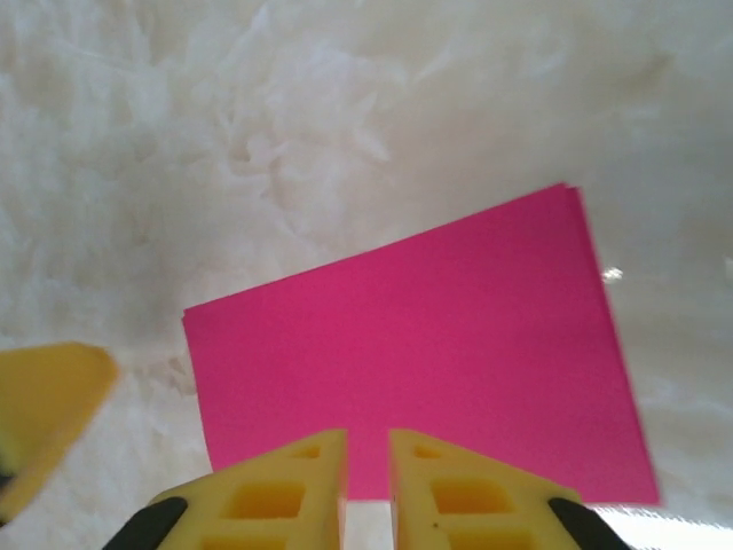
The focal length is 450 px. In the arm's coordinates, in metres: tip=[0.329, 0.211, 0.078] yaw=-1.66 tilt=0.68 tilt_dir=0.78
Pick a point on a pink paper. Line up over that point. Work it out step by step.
Pink paper: pixel (466, 332)
Where the gripper would land: (475, 377)
Offset right in the image ≈ -0.003 m
Offset up in the image ≈ 0.015 m
Image right, in the arm's axes = (cos(yaw), sin(yaw)) = (cos(-1.66), sin(-1.66)) = (-0.089, -0.996)
Image up, in the arm's axes = (-sin(yaw), cos(yaw)) = (0.996, -0.089)
Move = offset right × image right + offset up × image up = -0.003 × (-0.089, -0.996) + 0.015 × (0.996, -0.089) = (0.015, 0.002) m
New position = tip + move = (0.329, 0.211) + (0.015, 0.002) = (0.344, 0.213) m
Distance to move = √(0.015² + 0.002²) = 0.015 m
Lined up before the move (within 0.02 m)? 0.015 < 0.02, so yes
